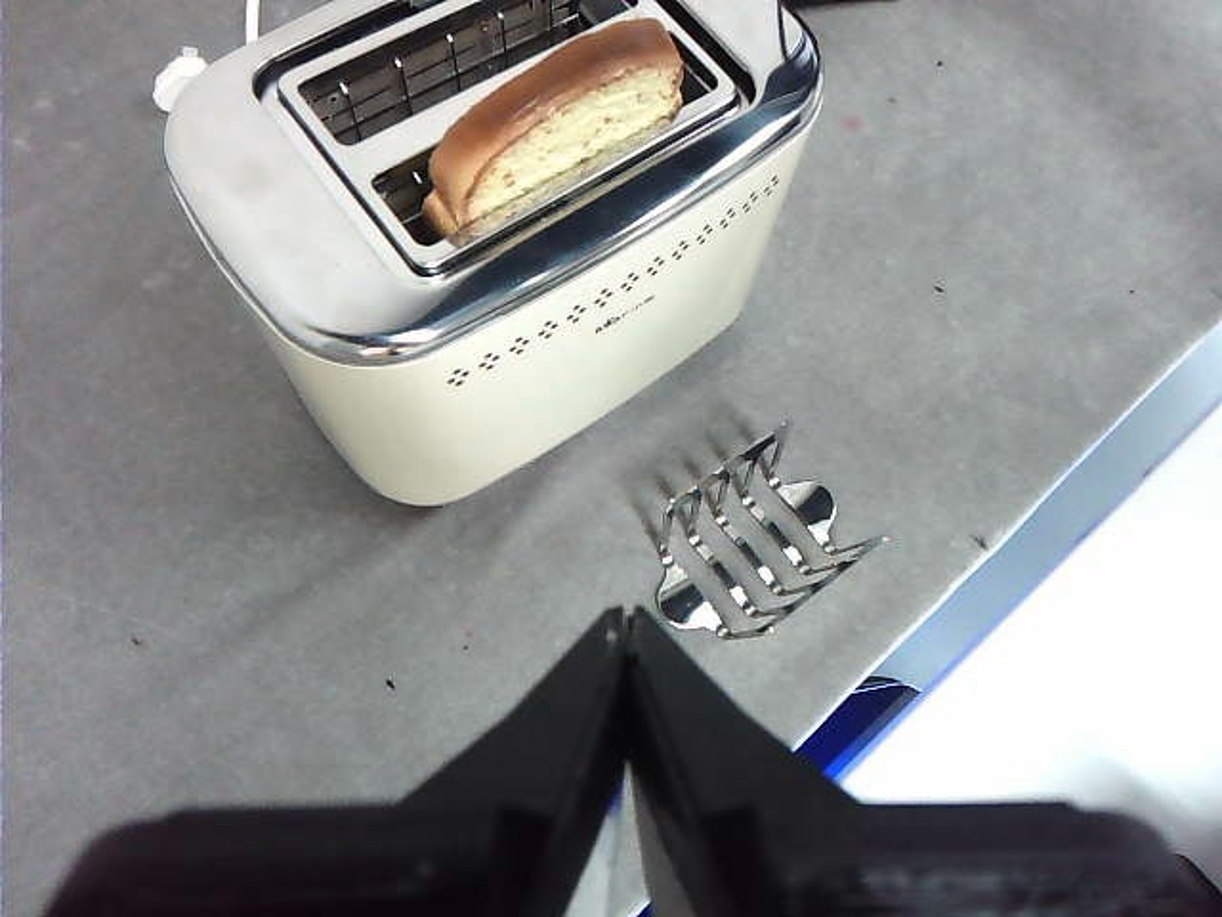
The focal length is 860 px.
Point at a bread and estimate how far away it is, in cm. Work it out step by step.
Pixel: (604, 90)
Opposite edges: (433, 183), (676, 50)
Span in the image = √((676 - 433)² + (183 - 50)²) = 277 px
Physical span ≈ 10.1 cm
Distance from the camera = focal length × physical span / span in the image = 860 × 10.1 / 277 = 31.4 cm
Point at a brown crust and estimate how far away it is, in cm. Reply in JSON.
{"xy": [617, 48], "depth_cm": 30.3}
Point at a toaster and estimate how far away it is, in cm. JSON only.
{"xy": [451, 358], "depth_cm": 31.0}
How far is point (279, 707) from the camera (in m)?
0.418
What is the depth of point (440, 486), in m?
0.417
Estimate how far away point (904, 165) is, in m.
0.576
